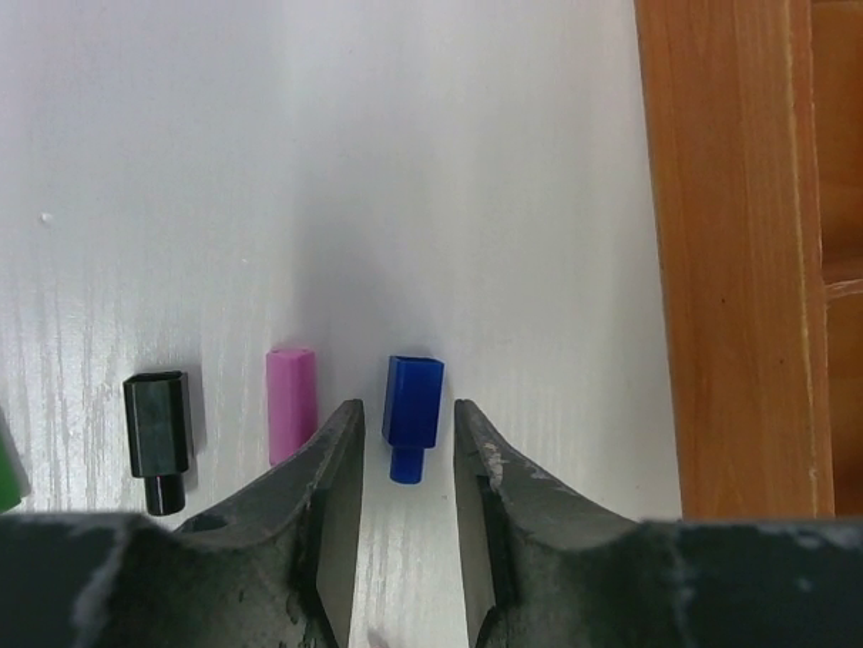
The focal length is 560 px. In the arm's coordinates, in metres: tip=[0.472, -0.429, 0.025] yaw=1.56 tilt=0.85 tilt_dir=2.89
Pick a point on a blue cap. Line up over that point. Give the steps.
Blue cap: pixel (415, 378)
Going straight down, the gripper lands at: (407, 412)
Gap right in the image ≈ 0.001 m
Gap up in the image ≈ 0.010 m
Image right, in the arm's axes = (cos(yaw), sin(yaw)) = (cos(1.56), sin(1.56)) = (0.011, 1.000)
Image up, in the arm's axes = (-sin(yaw), cos(yaw)) = (-1.000, 0.011)
Move = gap right × image right + gap up × image up = 0.001 × (0.011, 1.000) + 0.010 × (-1.000, 0.011) = (-0.010, 0.001) m
Target = tip + move = (0.472, -0.429) + (-0.010, 0.001) = (0.462, -0.428) m
Distance to move = √((-0.010)² + 0.001²) = 0.010 m
Already lined up (within 0.02 m)? 0.010 < 0.02, so yes
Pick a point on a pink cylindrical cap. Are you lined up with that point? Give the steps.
Pink cylindrical cap: pixel (288, 366)
Going straight down, the gripper lands at: (407, 412)
Gap right in the image ≈ -0.030 m
Gap up in the image ≈ 0.014 m
Image right, in the arm's axes = (cos(yaw), sin(yaw)) = (cos(1.56), sin(1.56)) = (0.011, 1.000)
Image up, in the arm's axes = (-sin(yaw), cos(yaw)) = (-1.000, 0.011)
Move = gap right × image right + gap up × image up = -0.030 × (0.011, 1.000) + 0.014 × (-1.000, 0.011) = (-0.014, -0.030) m
Target = tip + move = (0.472, -0.429) + (-0.014, -0.030) = (0.458, -0.459) m
Distance to move = √((-0.014)² + (-0.030)²) = 0.033 m
Lined up (within 0.02 m)? 0.033 ≥ 0.02, so no
